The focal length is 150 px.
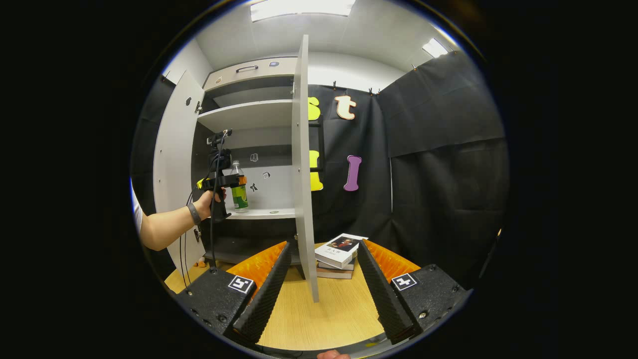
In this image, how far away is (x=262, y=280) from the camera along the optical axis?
8.0 cm

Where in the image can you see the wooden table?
(324, 309)

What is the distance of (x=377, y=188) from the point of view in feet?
3.675

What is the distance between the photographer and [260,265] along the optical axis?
0.100 meters

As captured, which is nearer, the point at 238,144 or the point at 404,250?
the point at 238,144

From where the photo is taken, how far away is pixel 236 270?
8.4 centimetres

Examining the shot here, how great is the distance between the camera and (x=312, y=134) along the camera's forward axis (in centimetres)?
98.9

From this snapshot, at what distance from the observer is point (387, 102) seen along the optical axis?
3.175 ft

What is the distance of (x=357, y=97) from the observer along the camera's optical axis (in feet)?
3.427

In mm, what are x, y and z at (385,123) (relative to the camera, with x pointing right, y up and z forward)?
(564, 658, 1062)

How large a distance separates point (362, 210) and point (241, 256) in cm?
90.2

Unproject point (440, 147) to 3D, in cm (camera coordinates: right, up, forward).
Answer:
(74.8, 30.6, 64.2)

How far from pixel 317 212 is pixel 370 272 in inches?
36.97

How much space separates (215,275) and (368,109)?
55.83 inches

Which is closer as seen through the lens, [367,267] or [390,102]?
[367,267]

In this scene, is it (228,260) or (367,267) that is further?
(228,260)

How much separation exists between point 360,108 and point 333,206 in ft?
3.125

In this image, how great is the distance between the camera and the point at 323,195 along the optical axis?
1037mm
